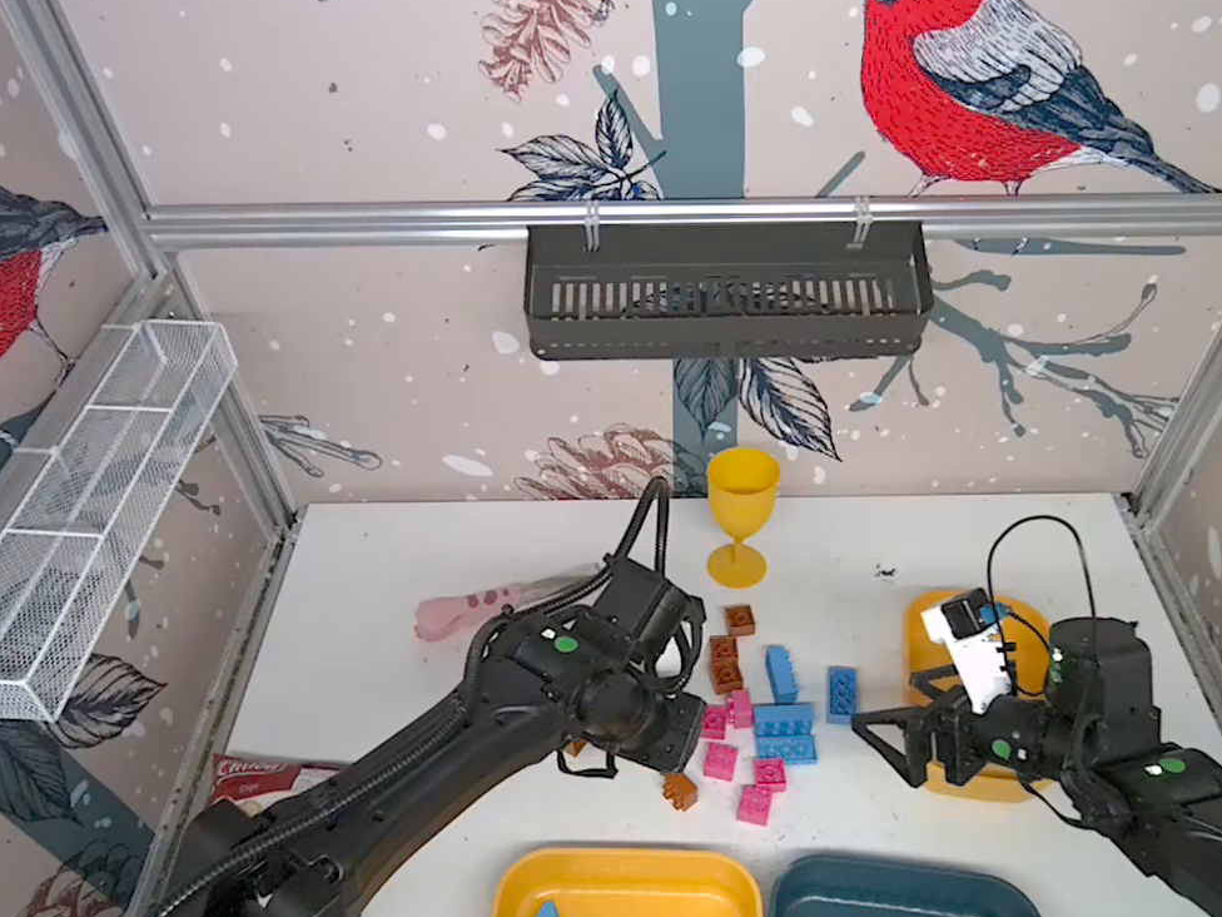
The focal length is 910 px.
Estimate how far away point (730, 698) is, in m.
1.023
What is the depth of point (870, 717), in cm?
76.4
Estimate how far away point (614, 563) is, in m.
0.680
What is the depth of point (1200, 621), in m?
1.179
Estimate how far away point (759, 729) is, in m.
1.005
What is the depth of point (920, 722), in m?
0.710
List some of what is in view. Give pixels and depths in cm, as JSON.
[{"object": "blue lego brick upright", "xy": [783, 670], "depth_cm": 105.6}, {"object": "pink lego brick", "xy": [720, 761], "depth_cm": 97.6}, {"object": "pink lego brick", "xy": [753, 807], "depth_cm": 94.3}]
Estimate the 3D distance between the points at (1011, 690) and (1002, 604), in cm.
9.7
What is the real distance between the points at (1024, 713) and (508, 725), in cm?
40.6
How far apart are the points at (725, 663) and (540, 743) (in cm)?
51.8
